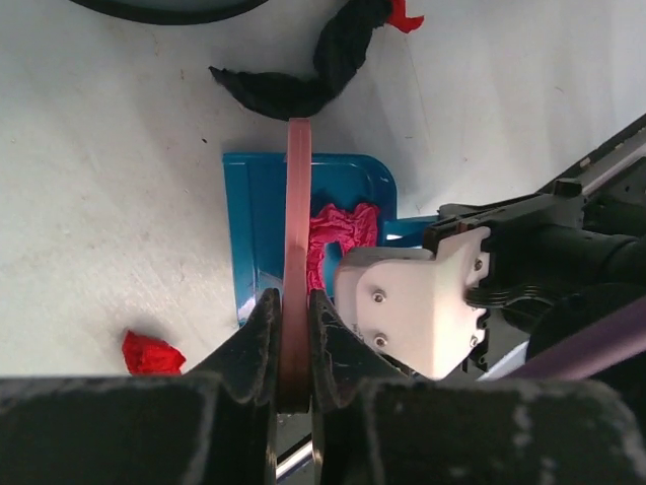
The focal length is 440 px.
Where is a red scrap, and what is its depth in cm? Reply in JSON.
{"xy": [154, 359], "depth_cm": 26.9}
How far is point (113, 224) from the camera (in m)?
0.252
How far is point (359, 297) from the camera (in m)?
0.181
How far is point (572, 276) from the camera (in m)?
0.185
